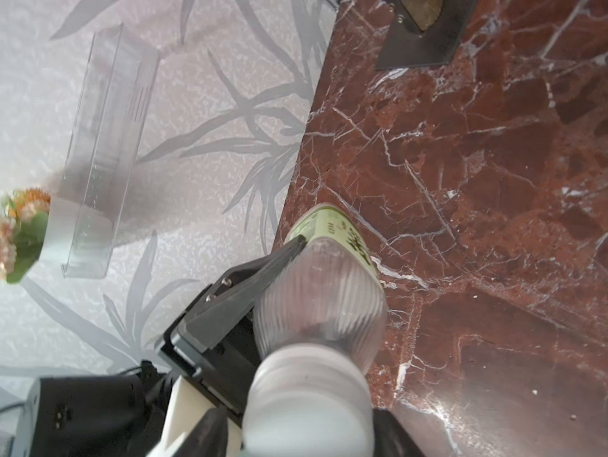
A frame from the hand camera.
- How far would my fingertips travel in a straight line to get to the whitish cap near [307, 437]?
- 18 mm
